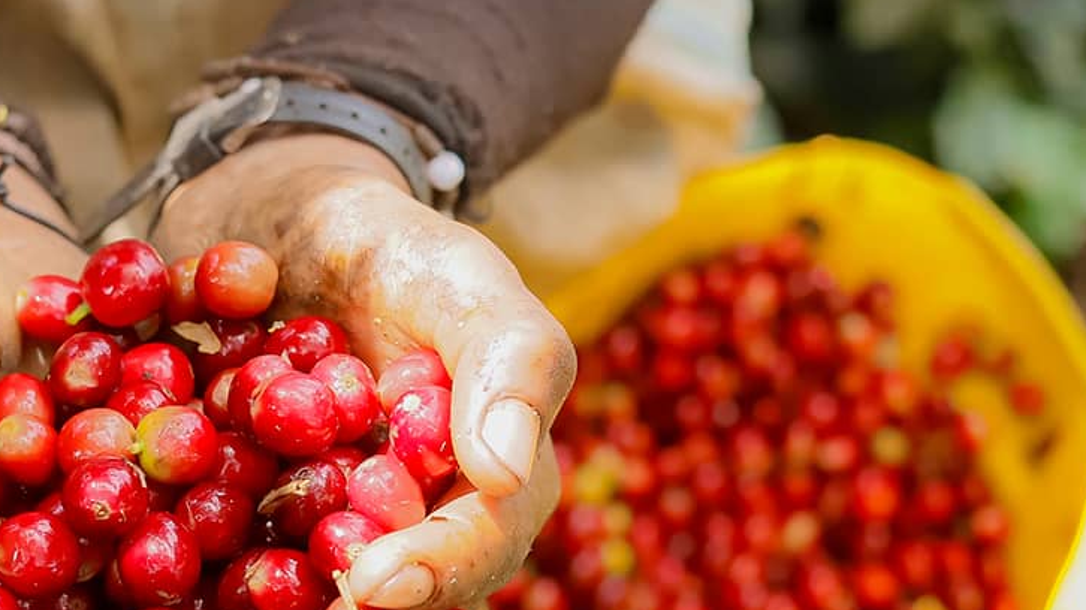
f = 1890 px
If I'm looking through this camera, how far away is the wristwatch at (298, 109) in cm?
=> 45 cm
